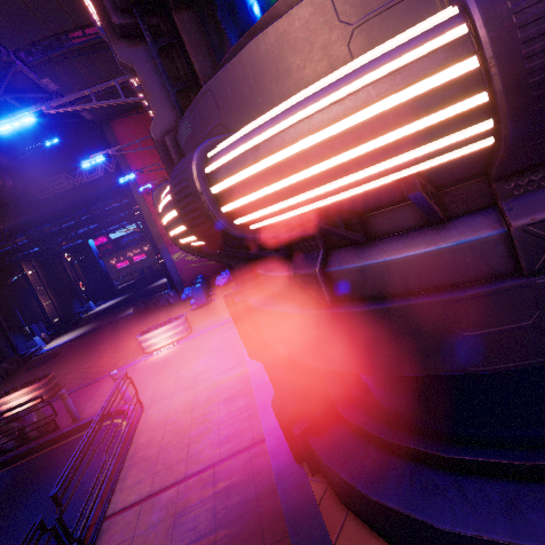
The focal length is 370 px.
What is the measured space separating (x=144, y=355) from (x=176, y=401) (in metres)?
6.30

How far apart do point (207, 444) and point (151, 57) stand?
23.4 feet

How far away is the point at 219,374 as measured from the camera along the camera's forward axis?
10.9 m

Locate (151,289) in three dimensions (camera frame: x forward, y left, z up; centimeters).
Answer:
(3922, 1289, -165)

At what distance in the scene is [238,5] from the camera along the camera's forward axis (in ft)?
11.6

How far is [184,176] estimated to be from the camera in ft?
9.44

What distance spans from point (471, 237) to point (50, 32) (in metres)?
16.3

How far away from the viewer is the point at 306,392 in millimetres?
6050

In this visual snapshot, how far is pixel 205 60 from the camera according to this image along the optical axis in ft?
14.6

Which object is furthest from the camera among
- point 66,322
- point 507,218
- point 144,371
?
point 66,322

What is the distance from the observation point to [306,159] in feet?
7.19

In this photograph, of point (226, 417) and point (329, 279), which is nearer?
point (329, 279)

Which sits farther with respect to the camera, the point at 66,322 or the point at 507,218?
the point at 66,322

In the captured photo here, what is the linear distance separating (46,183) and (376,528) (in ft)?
90.9

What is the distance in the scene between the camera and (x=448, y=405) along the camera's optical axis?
3929 millimetres

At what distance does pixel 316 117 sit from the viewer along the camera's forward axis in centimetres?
206

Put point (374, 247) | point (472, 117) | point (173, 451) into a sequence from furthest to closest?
point (173, 451) → point (374, 247) → point (472, 117)

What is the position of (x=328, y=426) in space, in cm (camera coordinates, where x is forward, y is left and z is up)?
(551, -81, -224)

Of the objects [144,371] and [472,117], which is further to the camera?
[144,371]

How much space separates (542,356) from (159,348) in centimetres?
1522

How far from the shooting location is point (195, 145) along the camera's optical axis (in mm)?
4001

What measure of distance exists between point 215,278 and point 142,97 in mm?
18430

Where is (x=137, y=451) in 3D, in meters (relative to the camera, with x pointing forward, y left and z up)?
(8.65, 3.09, -4.07)
